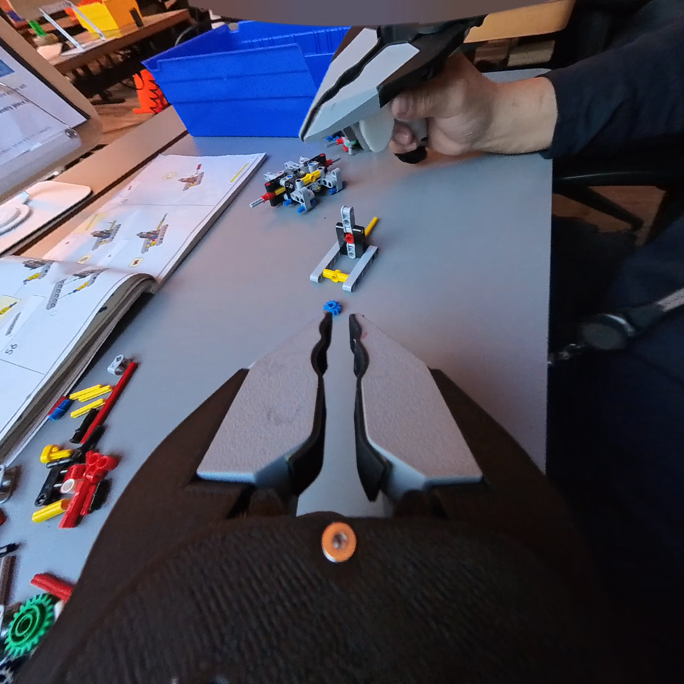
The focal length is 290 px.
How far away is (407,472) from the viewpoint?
0.07 m

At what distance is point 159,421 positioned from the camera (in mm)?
198

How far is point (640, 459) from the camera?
0.554ft

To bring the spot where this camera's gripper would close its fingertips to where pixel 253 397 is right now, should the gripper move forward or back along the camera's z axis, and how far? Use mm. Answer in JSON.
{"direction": "back", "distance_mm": 68}

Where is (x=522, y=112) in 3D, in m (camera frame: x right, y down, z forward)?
(0.176, -0.223, 0.279)

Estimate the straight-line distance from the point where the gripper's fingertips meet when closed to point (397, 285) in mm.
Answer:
98

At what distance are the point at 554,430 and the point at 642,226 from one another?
1411 millimetres

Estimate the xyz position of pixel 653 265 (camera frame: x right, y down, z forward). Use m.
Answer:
(0.211, -0.052, 0.194)

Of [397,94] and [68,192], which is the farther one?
[68,192]

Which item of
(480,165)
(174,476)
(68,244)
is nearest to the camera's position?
(174,476)

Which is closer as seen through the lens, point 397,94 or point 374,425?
point 374,425

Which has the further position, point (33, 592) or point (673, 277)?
point (673, 277)

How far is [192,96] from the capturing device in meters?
0.45

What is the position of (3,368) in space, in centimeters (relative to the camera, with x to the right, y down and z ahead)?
(-27.2, 2.2, 23.1)

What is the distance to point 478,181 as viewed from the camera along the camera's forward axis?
299 millimetres

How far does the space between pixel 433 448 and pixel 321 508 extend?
10.9 centimetres

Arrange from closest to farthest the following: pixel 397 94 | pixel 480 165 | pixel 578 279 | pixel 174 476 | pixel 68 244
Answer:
pixel 174 476, pixel 397 94, pixel 578 279, pixel 480 165, pixel 68 244

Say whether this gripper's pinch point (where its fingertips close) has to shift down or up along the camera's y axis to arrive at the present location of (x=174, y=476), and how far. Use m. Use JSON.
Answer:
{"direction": "down", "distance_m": 0.045}

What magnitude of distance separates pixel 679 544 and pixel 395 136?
0.36 m

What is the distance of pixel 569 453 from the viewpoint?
7.47 inches

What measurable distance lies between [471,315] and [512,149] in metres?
0.23

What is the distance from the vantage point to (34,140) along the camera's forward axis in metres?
0.35

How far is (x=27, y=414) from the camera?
20.8cm

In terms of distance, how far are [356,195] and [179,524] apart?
0.33 metres

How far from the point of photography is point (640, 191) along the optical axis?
1.21m

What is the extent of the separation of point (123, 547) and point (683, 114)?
1.591 feet

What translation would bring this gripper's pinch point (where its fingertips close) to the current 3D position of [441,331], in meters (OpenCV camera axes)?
(0.071, 0.008, 0.051)
